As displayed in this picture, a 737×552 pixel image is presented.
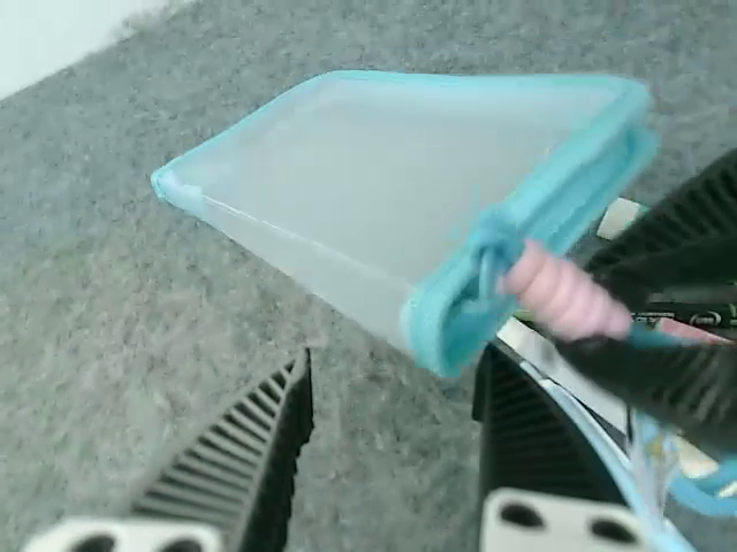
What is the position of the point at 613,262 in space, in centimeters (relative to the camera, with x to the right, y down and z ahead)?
(6.3, -0.4, 13.4)

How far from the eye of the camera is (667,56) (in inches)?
11.70

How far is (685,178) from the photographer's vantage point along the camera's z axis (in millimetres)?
256

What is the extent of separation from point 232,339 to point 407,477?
10.6 centimetres

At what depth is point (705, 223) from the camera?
0.113 meters

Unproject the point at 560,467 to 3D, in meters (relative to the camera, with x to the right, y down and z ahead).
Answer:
(0.030, 0.029, 0.080)

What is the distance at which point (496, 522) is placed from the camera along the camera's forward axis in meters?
0.068

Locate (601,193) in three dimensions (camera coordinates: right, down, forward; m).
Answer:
(0.076, -0.027, 0.170)

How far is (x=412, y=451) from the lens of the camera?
0.215 metres

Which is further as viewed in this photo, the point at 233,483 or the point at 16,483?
the point at 16,483

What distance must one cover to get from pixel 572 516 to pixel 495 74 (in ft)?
0.961

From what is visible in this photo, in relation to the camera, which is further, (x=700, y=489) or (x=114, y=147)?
(x=114, y=147)

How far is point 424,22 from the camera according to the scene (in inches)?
13.70

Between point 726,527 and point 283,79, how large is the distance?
1.073 feet

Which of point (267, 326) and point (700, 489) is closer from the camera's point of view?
point (700, 489)

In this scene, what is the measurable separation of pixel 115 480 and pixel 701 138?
32.6cm

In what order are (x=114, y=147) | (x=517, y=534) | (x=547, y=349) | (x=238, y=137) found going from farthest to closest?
(x=114, y=147) > (x=238, y=137) > (x=547, y=349) > (x=517, y=534)

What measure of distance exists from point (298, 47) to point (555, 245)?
26.7 cm

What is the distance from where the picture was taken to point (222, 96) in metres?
0.344

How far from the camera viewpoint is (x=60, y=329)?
274mm

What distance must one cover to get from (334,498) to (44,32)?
374 millimetres

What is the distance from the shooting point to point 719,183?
11.1 cm

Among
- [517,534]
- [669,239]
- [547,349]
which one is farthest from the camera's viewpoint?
[547,349]
